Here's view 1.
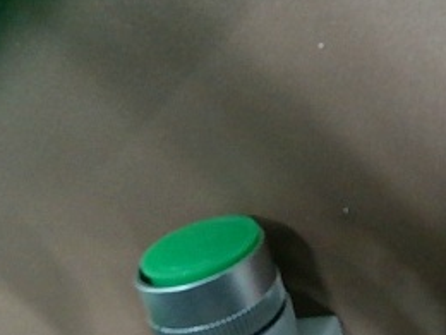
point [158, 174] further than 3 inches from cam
yes
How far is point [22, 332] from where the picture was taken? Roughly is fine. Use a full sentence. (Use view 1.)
Point [22, 332] sits 7 inches from the camera.
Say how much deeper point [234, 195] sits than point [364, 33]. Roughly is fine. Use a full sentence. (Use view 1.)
The camera's distance to point [234, 195] is greater than its distance to point [364, 33] by 1 inch.
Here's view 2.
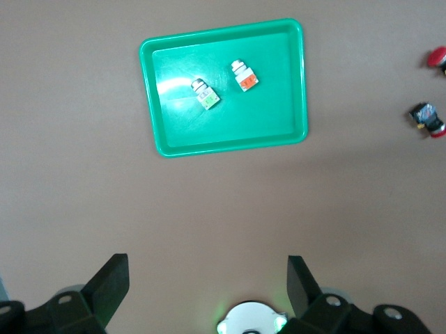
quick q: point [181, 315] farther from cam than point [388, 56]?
yes
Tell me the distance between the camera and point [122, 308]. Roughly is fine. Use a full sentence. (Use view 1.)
Seen from the camera, point [122, 308] lies at a depth of 6 inches.
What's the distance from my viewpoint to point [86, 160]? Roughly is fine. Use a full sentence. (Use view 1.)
The image puts point [86, 160] at a depth of 6 inches.
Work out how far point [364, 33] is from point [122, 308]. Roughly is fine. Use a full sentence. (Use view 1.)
The Euclidean distance from point [364, 33] to point [122, 308] measures 3 inches.
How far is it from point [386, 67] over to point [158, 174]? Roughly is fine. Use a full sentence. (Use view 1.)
The segment joining point [386, 67] and point [158, 174] has a length of 2 inches.
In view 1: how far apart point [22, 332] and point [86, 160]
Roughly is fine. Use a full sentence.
In the real scene, point [22, 332] and point [86, 160] are separated by 2 inches, point to point.
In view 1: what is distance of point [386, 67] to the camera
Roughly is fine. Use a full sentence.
The depth of point [386, 67] is 5 inches.
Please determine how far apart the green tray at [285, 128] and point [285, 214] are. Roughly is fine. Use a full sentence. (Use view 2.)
The direct distance between the green tray at [285, 128] and point [285, 214] works out to 8 inches.
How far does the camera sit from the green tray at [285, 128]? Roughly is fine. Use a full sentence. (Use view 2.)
Looking through the camera, the green tray at [285, 128] is about 24 inches away.
